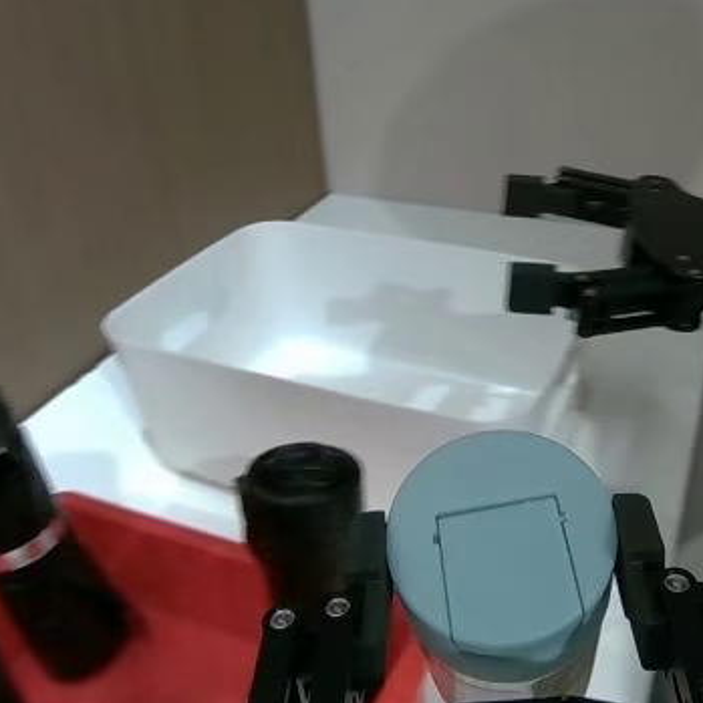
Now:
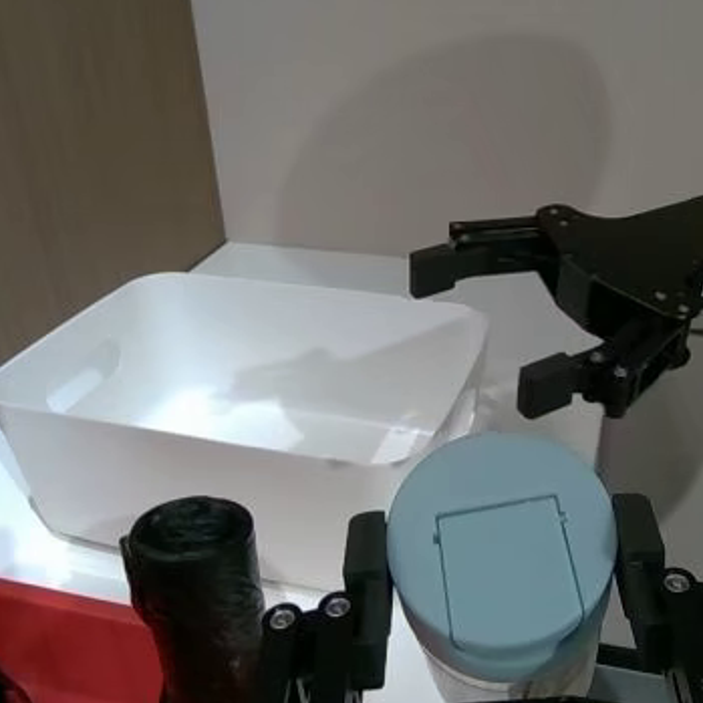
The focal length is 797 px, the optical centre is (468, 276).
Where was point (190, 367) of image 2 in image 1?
[295, 315]
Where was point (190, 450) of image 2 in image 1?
[298, 396]
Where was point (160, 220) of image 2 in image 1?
[268, 169]
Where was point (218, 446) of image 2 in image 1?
[325, 393]
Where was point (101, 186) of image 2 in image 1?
[214, 134]
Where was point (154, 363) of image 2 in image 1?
[261, 309]
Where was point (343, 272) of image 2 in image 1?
[444, 228]
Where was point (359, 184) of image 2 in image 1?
[464, 139]
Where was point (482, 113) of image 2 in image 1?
[593, 69]
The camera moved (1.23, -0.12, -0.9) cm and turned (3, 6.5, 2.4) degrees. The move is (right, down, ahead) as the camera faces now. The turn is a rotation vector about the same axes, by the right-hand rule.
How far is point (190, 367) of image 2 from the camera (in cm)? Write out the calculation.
Same point in image 1: (295, 315)
Lens distortion: small
Corrected for the turn = (295, 315) rotated by (-3, -6.5, -2.4) degrees = (199, 368)
Disparity in x = 199 - 190 = 9 px, too small to triangulate
Estimated depth ~ 66.3 cm
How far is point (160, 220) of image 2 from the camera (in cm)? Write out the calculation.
Same point in image 1: (268, 169)
Lens distortion: small
Corrected for the turn = (268, 169) rotated by (-3, -6.5, -2.4) degrees = (166, 219)
Disparity in x = 166 - 160 = 6 px, too small to triangulate
Estimated depth ~ 85.0 cm
